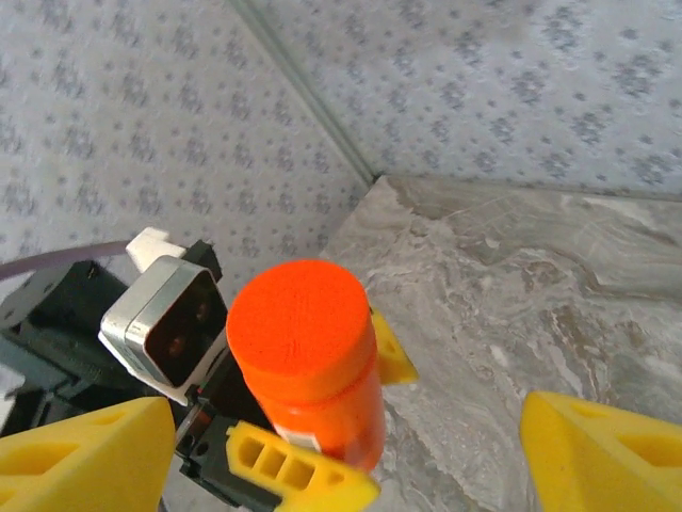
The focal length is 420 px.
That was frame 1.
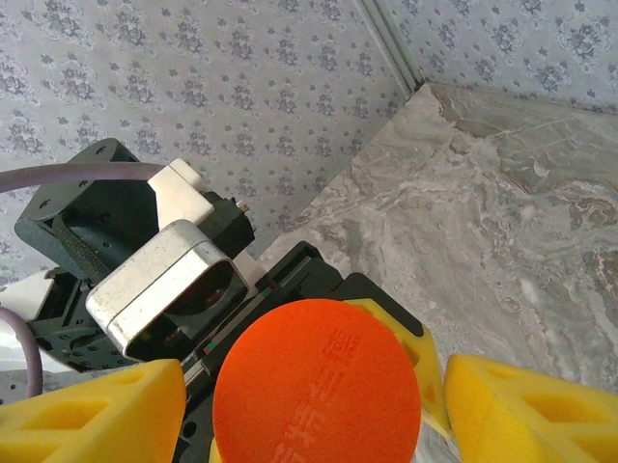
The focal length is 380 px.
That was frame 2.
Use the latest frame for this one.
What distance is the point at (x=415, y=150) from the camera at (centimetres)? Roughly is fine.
68
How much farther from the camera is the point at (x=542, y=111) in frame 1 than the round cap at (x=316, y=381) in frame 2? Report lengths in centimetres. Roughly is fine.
43
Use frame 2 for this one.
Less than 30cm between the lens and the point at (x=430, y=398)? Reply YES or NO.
YES
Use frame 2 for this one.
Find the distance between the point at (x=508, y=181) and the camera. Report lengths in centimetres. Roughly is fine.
53
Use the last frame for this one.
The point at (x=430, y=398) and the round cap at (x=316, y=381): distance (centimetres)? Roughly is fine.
7
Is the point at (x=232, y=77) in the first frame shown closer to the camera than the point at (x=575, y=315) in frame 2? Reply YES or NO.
NO
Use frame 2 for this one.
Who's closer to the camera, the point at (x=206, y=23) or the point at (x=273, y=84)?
point at (x=206, y=23)
